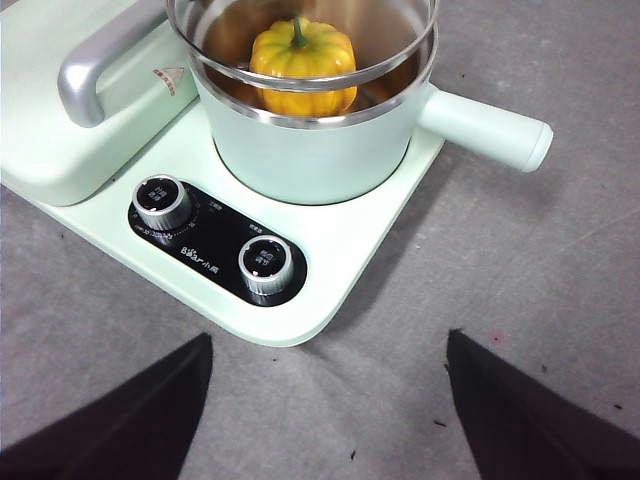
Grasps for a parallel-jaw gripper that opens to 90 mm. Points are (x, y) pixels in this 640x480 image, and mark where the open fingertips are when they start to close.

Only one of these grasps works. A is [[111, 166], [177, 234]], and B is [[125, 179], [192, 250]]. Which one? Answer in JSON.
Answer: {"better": "B", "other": "blocked"}

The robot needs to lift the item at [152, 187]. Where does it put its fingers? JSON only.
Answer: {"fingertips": [[145, 176], [182, 245]]}

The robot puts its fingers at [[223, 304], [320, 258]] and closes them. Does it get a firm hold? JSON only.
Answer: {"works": true}

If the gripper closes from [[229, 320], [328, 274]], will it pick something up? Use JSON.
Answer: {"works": false, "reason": "slips"}

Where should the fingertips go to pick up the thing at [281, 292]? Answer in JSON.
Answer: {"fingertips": [[225, 280], [309, 264]]}

